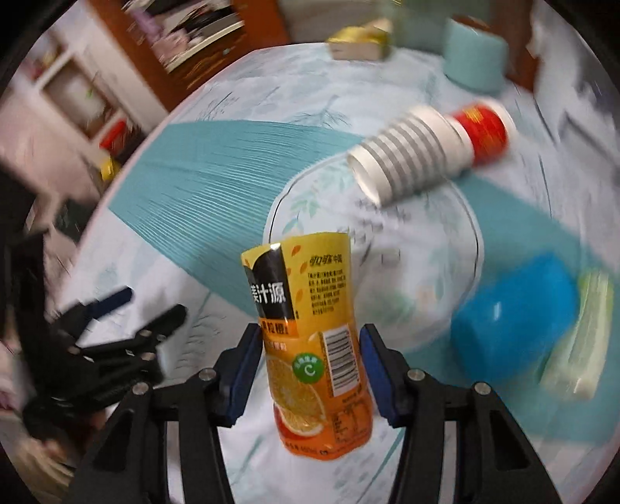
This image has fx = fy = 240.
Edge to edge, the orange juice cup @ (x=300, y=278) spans 4.5 cm.
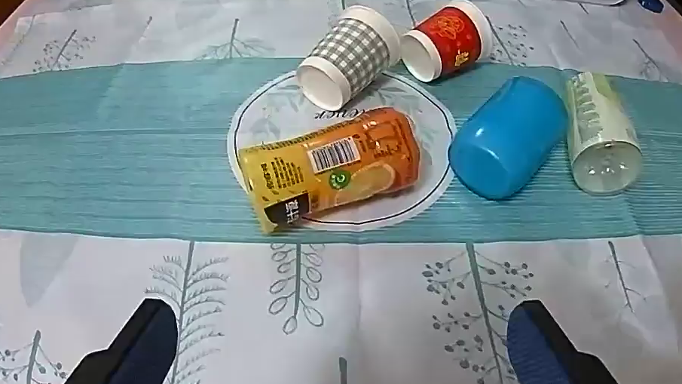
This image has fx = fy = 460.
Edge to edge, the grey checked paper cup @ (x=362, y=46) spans 6.0 cm.
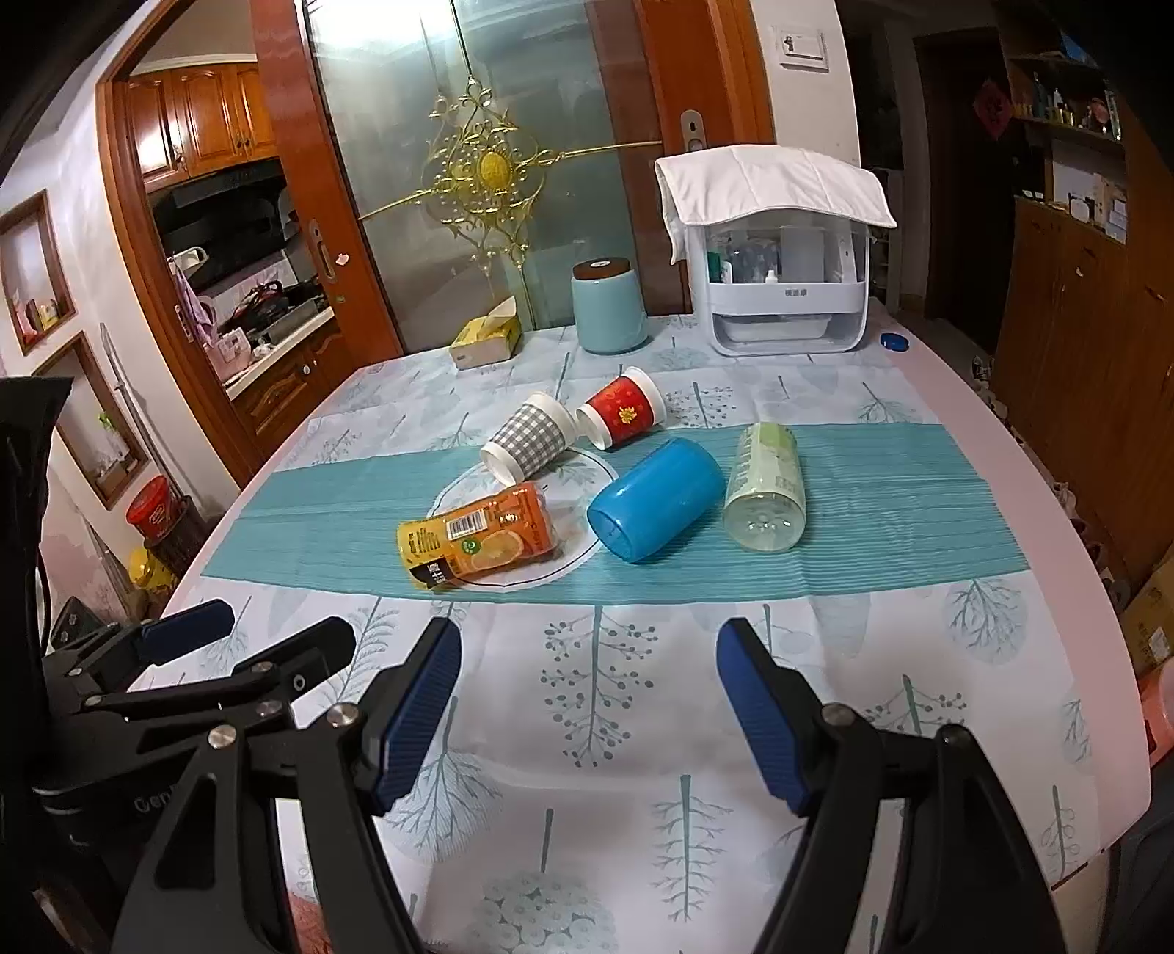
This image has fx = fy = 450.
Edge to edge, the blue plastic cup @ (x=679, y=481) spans 6.4 cm.
